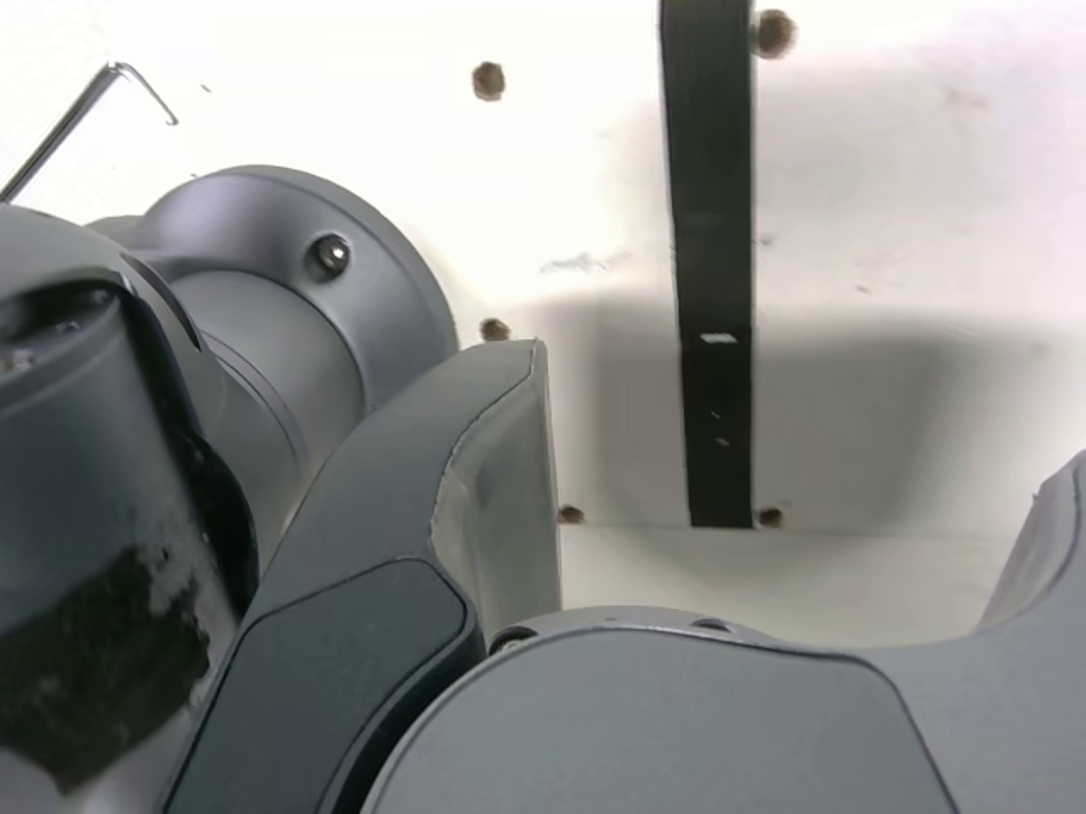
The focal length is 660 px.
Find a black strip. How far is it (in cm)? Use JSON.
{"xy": [703, 33], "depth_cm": 14.3}
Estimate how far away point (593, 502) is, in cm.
22.1
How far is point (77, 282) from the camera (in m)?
0.103
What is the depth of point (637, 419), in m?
0.200
